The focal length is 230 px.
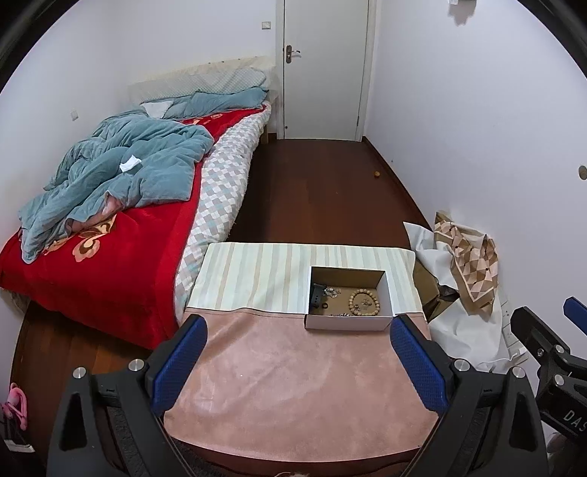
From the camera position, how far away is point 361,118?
7.212 ft

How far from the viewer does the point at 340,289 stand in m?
0.543

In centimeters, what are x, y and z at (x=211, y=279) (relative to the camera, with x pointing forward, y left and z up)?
(55.9, 20.8, -10.2)

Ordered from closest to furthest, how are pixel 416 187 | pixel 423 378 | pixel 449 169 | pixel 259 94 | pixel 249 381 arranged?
1. pixel 423 378
2. pixel 249 381
3. pixel 449 169
4. pixel 416 187
5. pixel 259 94

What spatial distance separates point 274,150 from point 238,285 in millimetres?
1873

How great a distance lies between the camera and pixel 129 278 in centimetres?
48.6

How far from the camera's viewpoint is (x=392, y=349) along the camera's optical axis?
0.430 meters

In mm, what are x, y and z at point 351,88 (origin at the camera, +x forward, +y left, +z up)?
(1955, -581, 1525)

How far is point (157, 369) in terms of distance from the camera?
0.214ft

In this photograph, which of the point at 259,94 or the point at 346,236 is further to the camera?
the point at 259,94

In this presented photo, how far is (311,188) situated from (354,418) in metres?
1.507

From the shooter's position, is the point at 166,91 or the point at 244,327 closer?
the point at 244,327

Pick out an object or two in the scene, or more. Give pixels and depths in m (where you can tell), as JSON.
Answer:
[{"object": "white door", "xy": [322, 64], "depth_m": 1.772}, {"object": "white cardboard box", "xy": [345, 322], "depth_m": 0.438}, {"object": "wooden bead bracelet", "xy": [364, 302]}, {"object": "patterned bag", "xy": [470, 261], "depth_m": 0.773}]

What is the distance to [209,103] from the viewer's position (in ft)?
5.435

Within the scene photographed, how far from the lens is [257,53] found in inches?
65.06

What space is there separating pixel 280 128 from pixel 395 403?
2480 mm

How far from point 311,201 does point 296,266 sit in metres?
1.015

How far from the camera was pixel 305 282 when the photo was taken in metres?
0.557
